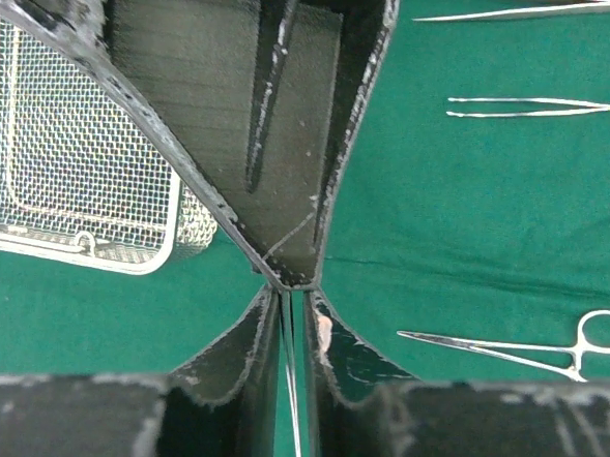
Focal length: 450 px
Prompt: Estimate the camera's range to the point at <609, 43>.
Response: about 24.4 centimeters

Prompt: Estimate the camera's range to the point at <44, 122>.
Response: about 38.0 centimeters

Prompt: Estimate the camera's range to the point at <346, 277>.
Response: about 29.6 centimeters

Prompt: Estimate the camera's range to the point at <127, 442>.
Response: about 3.0 centimeters

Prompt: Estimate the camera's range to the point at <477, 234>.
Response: about 26.9 centimeters

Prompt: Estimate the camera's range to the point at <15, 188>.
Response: about 39.3 centimeters

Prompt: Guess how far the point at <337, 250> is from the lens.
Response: about 29.8 centimeters

